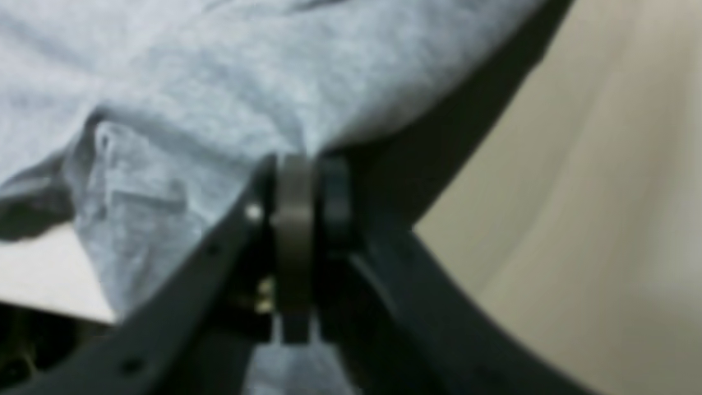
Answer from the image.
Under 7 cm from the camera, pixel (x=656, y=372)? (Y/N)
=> N.
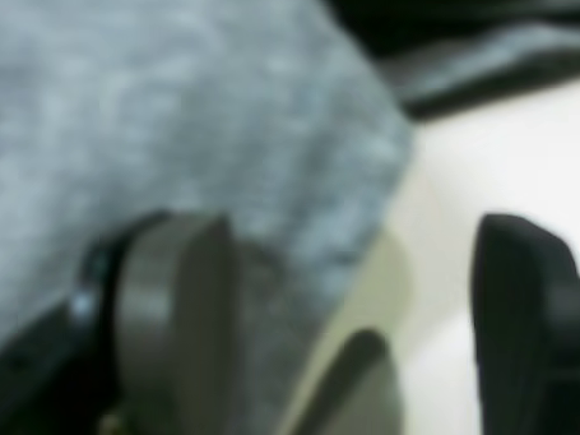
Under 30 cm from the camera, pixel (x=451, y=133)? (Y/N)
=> Y.
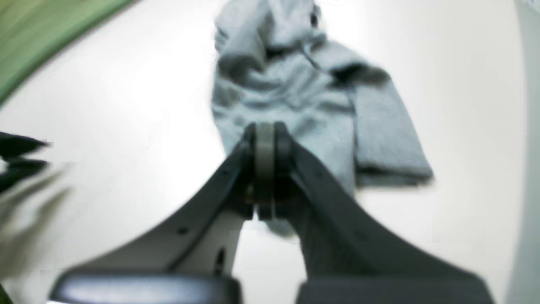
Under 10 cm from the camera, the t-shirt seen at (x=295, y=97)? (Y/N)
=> N.
